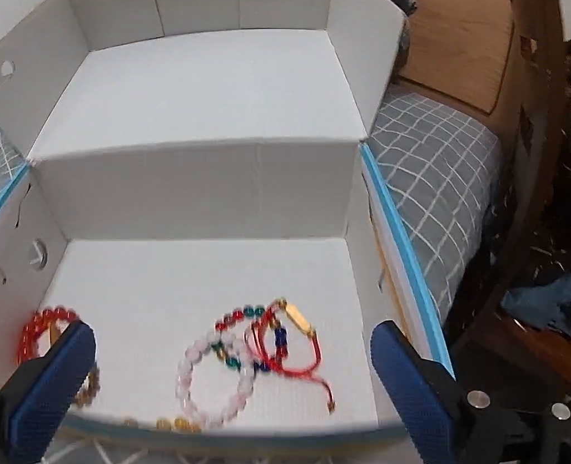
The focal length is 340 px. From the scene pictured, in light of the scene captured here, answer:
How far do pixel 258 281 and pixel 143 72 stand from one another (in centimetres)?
26.8

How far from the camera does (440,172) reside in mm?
465

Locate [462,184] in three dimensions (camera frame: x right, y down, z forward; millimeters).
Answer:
(274, -71, 474)

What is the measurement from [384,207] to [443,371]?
166 millimetres

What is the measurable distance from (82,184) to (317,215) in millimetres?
240

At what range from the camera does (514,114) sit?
581mm

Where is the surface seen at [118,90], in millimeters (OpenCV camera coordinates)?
(-178, -157, 320)

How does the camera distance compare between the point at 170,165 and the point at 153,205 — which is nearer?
the point at 170,165

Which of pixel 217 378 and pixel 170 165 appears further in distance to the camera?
pixel 170 165

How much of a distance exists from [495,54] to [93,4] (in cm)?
73.7

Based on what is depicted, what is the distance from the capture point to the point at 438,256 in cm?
37.4

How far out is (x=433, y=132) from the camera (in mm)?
548

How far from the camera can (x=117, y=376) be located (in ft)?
0.79

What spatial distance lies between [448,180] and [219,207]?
1.105ft

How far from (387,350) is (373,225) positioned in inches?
6.59

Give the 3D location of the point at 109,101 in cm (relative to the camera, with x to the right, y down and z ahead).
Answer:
(-18.3, -14.0, 31.0)

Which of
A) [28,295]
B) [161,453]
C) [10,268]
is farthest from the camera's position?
[28,295]

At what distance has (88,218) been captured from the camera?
0.33 metres

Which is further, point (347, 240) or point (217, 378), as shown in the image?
point (347, 240)

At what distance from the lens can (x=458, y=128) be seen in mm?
583

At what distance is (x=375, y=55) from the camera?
0.25 metres

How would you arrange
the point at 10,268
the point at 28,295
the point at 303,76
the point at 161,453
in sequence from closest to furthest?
1. the point at 161,453
2. the point at 10,268
3. the point at 28,295
4. the point at 303,76

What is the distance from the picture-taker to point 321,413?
0.24 metres
